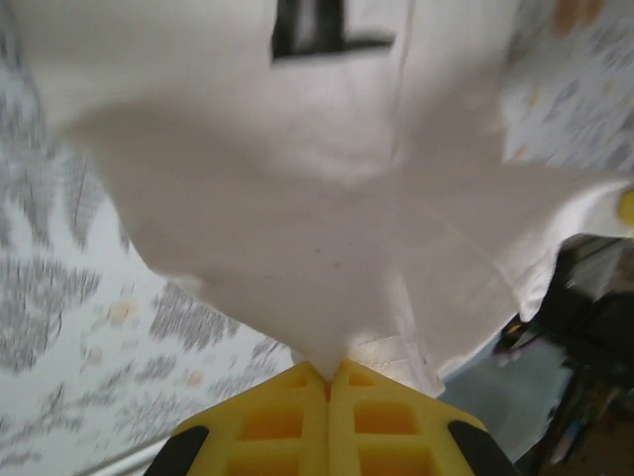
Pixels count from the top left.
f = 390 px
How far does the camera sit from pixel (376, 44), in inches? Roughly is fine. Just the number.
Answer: 9
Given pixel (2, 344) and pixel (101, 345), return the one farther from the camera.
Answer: pixel (101, 345)
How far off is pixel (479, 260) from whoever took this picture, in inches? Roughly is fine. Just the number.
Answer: 8
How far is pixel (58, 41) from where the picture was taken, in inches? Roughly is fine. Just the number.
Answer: 6
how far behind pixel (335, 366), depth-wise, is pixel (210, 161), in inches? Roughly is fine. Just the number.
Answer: 4
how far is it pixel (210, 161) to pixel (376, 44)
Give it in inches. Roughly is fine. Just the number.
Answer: 5
